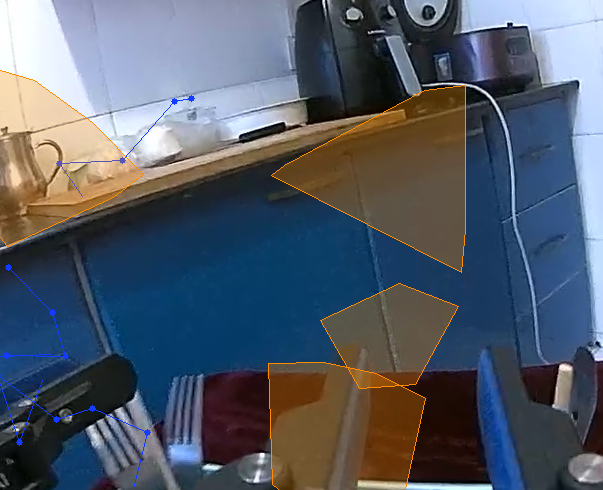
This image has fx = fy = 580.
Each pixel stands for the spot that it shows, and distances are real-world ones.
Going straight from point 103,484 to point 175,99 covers 993 mm.
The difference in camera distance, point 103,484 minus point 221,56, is -888 mm.
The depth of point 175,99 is 1266 mm.
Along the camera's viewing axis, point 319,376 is 549 mm out.
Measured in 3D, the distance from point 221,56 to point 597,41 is 941 mm.
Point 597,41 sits 1229 mm from the camera.
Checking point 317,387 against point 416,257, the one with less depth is point 317,387.
